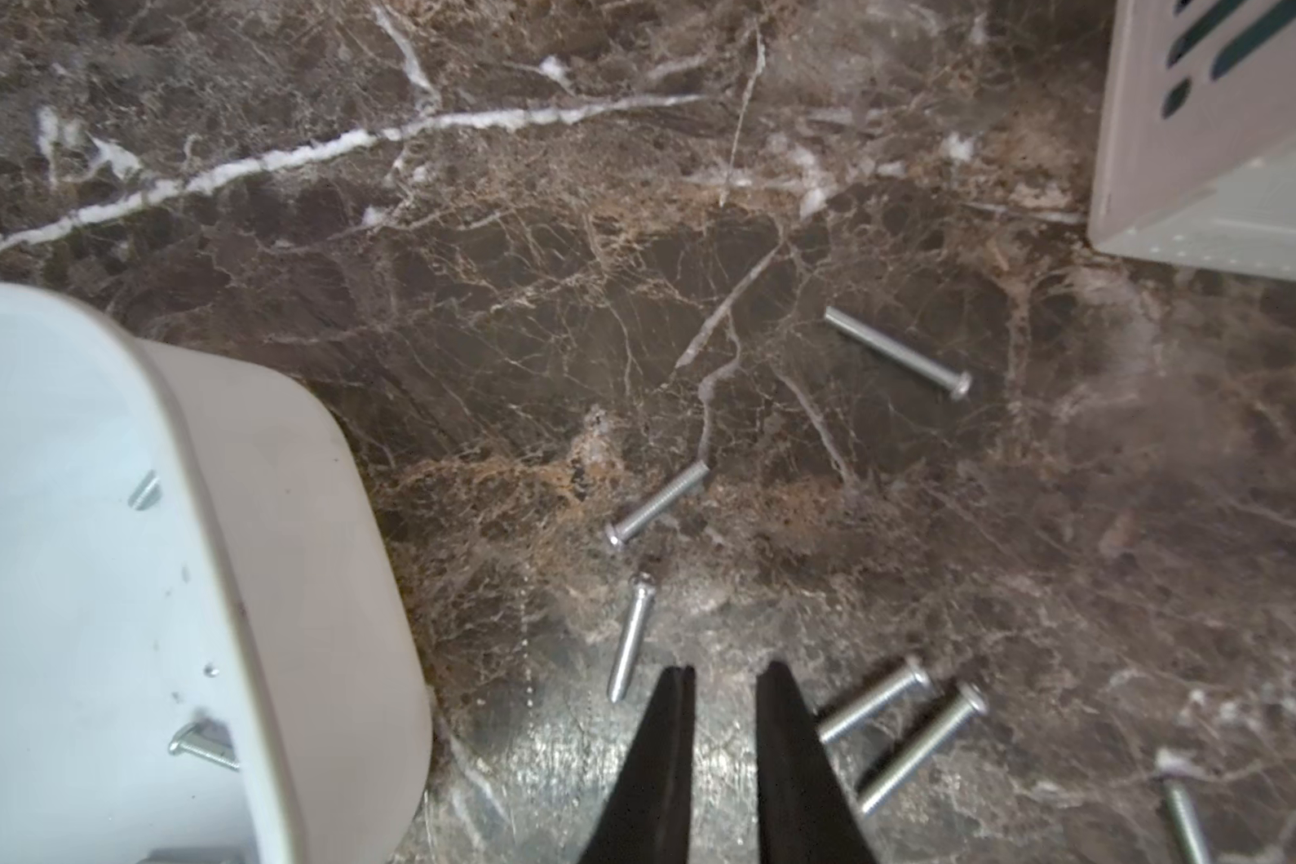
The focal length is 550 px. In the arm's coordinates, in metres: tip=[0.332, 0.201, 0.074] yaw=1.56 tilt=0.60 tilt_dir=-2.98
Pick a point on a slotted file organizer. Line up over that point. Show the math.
Slotted file organizer: at (1293, 192)
Where the gripper would land: (742, 607)
Offset right in the image: about 0.112 m
Offset up in the image: about 0.088 m
Image right, in the arm's axes = (cos(yaw), sin(yaw)) = (cos(1.56), sin(1.56)) = (0.011, 1.000)
Image up, in the arm's axes = (-sin(yaw), cos(yaw)) = (-1.000, 0.011)
Move = offset right * image right + offset up * image up = 0.112 * (0.011, 1.000) + 0.088 * (-1.000, 0.011) = (-0.087, 0.113) m
New position = tip + move = (0.332, 0.201) + (-0.087, 0.113) = (0.245, 0.314) m
Length of the move = sqrt((-0.087)^2 + 0.113^2) = 0.143 m
Lined up to begin with (within 0.02 m)? 0.143 >= 0.02, so no
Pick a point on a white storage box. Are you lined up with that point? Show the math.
White storage box: at (66, 573)
Where the gripper would land: (742, 607)
Offset right in the image: about -0.214 m
Offset up in the image: about 0.003 m
Image right, in the arm's axes = (cos(yaw), sin(yaw)) = (cos(1.56), sin(1.56)) = (0.011, 1.000)
Image up, in the arm's axes = (-sin(yaw), cos(yaw)) = (-1.000, 0.011)
Move = offset right * image right + offset up * image up = -0.214 * (0.011, 1.000) + 0.003 * (-1.000, 0.011) = (-0.005, -0.214) m
New position = tip + move = (0.332, 0.201) + (-0.005, -0.214) = (0.327, -0.013) m
Length of the move = sqrt((-0.005)^2 + (-0.214)^2) = 0.214 m
Lined up (within 0.02 m)? 0.214 >= 0.02, so no
